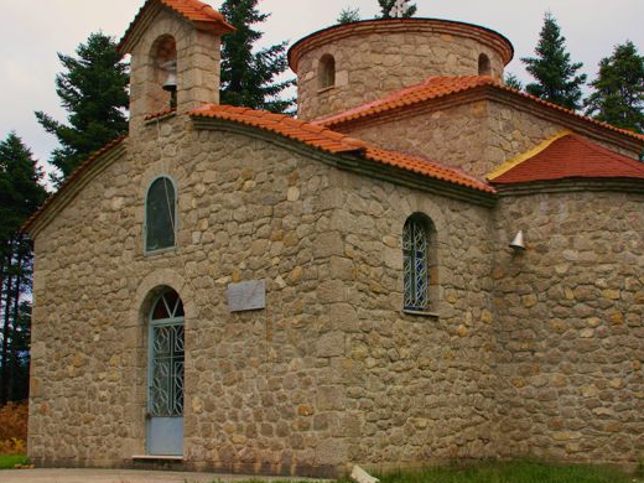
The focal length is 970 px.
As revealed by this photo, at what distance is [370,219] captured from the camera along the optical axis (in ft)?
43.5

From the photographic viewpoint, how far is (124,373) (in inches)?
613

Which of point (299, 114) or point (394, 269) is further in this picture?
point (299, 114)

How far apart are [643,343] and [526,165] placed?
3.50 meters

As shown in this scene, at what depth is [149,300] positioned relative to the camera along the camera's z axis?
51.0ft

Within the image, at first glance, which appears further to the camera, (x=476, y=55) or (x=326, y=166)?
(x=476, y=55)

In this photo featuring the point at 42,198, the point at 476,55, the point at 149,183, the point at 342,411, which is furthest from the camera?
the point at 42,198

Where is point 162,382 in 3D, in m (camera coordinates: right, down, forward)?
(-2.50, 2.21, 15.32)

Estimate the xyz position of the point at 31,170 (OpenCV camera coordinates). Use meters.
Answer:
(-10.47, -2.57, 35.34)

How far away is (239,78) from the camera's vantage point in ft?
117

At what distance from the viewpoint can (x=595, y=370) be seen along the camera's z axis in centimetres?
1404

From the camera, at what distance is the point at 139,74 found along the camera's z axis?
16.4m

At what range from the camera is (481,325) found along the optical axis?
579 inches

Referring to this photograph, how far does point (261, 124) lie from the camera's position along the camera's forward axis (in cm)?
1381

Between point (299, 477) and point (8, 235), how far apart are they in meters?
24.1

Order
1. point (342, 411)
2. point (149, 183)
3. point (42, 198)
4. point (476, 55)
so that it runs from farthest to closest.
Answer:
1. point (42, 198)
2. point (476, 55)
3. point (149, 183)
4. point (342, 411)

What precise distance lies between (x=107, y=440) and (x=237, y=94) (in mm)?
21189

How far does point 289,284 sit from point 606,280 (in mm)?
4766

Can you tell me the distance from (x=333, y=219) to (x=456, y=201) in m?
2.70

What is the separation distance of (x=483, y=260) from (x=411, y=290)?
1633mm

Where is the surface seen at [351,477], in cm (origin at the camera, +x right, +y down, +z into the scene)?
(37, 296, 1212)

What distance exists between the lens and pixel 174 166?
1541cm

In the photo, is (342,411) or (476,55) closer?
(342,411)
